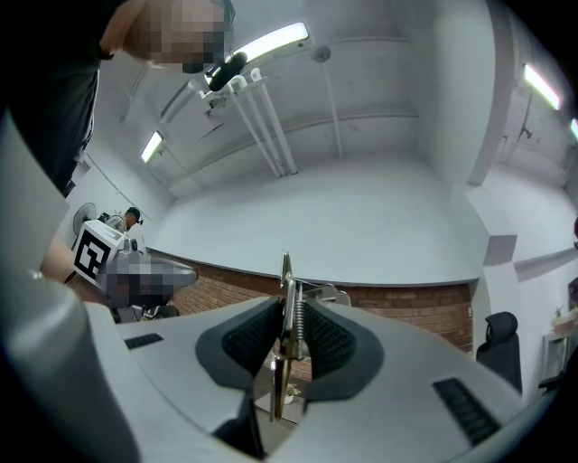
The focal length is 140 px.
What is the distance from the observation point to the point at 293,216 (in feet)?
4.24

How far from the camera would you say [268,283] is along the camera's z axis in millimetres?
1113

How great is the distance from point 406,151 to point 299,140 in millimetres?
1461

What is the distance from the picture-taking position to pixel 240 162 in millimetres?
2117

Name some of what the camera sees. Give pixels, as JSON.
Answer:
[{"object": "thin metal spring-loaded implement", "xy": [284, 271]}]

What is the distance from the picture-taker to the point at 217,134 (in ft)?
6.02

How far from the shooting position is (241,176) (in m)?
2.33

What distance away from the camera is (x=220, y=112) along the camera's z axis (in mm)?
1536

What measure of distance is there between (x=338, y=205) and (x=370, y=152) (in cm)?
108.8

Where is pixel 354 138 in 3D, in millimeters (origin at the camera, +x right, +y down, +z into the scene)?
(805, -1181, 1453)

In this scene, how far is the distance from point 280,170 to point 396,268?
1.70 m

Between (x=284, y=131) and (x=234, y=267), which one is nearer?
(x=234, y=267)

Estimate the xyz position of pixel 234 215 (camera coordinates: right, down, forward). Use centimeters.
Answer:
(-72.4, -20.3, 165.9)

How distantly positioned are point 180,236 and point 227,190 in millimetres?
1146

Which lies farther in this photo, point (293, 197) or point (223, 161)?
point (223, 161)

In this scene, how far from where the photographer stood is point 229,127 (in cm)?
173.1

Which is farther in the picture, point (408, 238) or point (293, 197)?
point (293, 197)

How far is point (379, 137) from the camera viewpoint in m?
1.32
